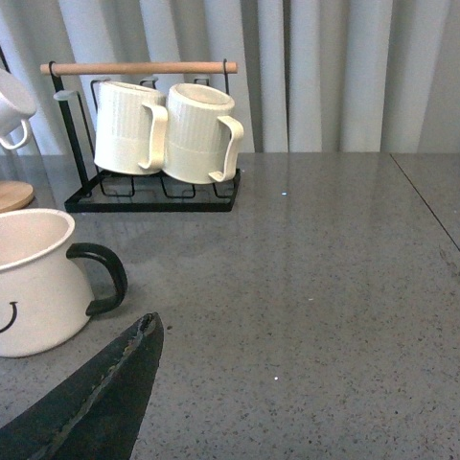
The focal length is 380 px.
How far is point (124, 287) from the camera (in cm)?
31.3
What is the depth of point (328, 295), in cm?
35.7
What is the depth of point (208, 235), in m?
0.456
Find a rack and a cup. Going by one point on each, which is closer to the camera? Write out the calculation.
Rack: at (106, 192), depth ≈ 56.2 cm
Cup: at (32, 299), depth ≈ 26.9 cm
Comparison: 26.9 < 56.2
Closer: cup
